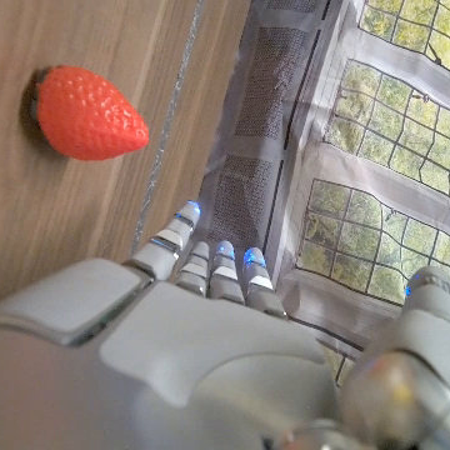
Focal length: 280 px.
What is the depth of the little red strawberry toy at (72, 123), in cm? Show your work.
True span ≈ 4.2 cm
Opposite edges: (49, 144), (115, 87)
Span in pixels = sqrt((115 - 49)^2 + (144 - 87)^2) = 87 px
Depth = focal length * true span / span in pixels = 280 * 4.2 / 87 = 13.5 cm
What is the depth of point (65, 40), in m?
0.141
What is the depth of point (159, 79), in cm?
25.8
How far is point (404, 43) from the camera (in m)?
0.545
